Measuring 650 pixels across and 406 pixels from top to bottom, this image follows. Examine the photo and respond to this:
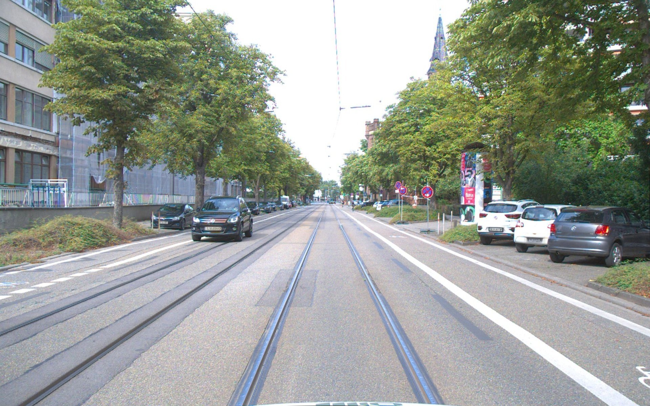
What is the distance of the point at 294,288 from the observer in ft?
31.0

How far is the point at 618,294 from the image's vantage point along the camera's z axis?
9.26 m

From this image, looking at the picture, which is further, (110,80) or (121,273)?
(110,80)

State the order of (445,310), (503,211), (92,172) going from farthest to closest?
(92,172) → (503,211) → (445,310)

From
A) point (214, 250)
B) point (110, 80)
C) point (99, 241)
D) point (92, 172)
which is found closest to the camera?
point (214, 250)

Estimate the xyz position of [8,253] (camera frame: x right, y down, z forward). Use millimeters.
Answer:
(-8881, 1426, 15070)

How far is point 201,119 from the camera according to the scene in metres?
32.2

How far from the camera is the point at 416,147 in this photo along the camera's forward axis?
42473mm

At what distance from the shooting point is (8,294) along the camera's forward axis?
901cm

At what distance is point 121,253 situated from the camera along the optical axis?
16.0 metres

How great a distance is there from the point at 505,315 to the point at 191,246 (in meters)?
12.5

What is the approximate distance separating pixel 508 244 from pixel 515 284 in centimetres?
1011

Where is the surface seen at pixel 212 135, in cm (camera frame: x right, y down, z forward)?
(-791, -407, 3653)

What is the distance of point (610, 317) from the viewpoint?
758 centimetres

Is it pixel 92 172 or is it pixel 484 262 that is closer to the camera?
pixel 484 262

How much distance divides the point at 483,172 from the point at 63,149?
3429cm

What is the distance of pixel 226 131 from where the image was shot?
118 ft

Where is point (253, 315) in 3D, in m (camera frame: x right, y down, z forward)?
(-1.02, 1.46, 7.21)

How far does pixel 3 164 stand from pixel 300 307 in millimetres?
36843

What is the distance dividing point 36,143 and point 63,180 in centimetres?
547

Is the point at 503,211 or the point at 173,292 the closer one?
the point at 173,292

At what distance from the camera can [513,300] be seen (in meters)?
8.69

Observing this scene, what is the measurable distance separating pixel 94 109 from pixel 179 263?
983 centimetres
